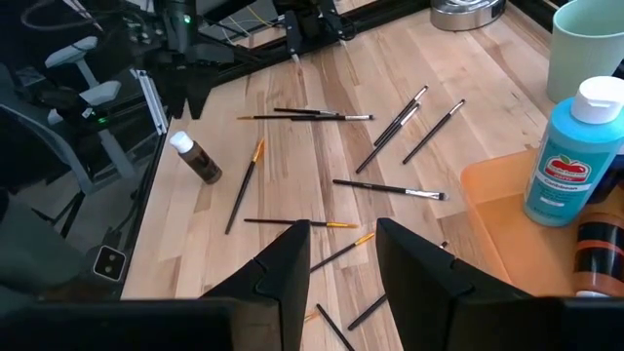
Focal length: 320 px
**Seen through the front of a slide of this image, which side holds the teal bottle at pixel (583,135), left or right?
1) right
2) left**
1

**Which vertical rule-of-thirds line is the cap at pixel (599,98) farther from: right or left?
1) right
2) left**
2

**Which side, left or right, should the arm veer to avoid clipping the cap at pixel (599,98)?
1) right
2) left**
2

